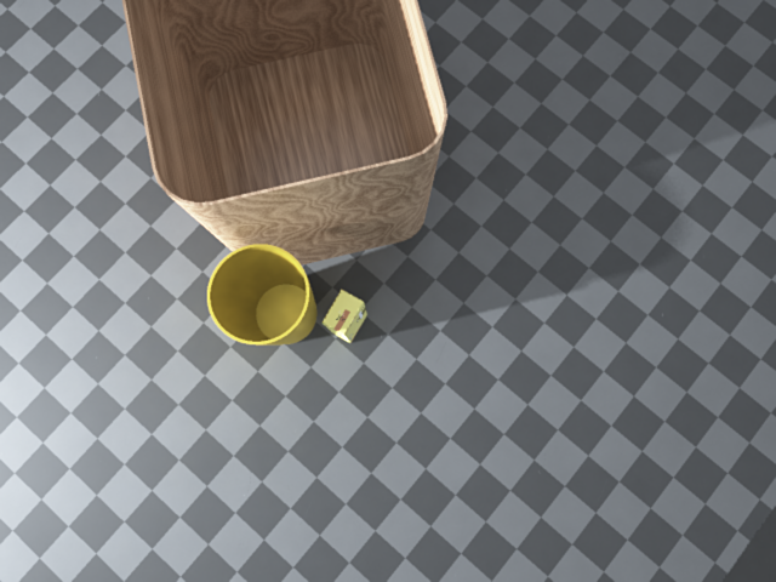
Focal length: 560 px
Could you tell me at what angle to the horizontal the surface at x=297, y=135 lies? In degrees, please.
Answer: 0
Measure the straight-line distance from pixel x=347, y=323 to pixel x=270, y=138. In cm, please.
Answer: 21.6
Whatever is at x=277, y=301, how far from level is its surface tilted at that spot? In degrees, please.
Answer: 0
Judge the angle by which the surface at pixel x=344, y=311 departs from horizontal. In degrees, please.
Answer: 0
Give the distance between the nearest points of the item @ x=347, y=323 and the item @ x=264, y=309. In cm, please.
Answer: 1.1
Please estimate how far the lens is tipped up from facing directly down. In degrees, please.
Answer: 10
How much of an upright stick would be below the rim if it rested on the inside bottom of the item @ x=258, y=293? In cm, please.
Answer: 10.6
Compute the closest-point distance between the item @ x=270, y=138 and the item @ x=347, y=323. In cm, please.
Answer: 4.6
